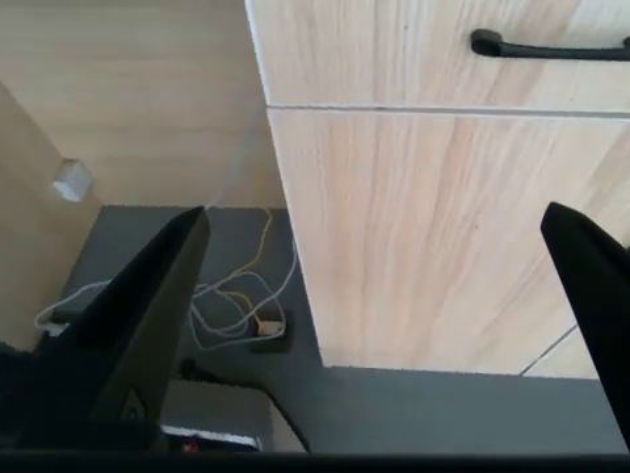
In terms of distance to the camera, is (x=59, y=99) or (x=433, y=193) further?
(x=59, y=99)

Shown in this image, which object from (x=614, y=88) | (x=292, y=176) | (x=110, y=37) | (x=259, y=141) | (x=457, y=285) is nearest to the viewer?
(x=614, y=88)

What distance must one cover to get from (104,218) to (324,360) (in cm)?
80.1

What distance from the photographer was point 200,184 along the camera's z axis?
1.231 metres

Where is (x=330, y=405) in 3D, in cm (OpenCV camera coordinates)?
(3.7, 40.4, 102.6)

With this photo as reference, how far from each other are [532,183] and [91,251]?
47.70 inches

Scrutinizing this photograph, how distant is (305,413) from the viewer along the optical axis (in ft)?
3.361

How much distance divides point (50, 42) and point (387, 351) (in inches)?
37.12

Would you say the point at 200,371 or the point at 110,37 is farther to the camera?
the point at 200,371

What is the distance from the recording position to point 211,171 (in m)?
1.185

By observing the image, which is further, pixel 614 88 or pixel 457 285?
pixel 457 285

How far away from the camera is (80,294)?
3.981ft

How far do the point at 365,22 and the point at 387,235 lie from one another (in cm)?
28.4

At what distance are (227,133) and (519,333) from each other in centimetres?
79.4

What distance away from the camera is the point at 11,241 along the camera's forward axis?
3.598 feet

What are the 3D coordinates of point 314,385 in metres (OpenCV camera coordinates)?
(-0.001, 0.364, 1.051)

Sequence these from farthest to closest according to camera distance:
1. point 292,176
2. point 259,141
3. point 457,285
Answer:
point 259,141 → point 457,285 → point 292,176

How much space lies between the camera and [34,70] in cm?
95.5

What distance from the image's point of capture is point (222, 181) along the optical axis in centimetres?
121.9

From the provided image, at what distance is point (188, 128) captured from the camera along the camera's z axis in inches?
41.75

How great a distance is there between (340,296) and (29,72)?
2.741ft

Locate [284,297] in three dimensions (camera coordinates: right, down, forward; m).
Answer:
(-0.081, 0.164, 1.157)

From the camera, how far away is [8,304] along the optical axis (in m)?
1.103
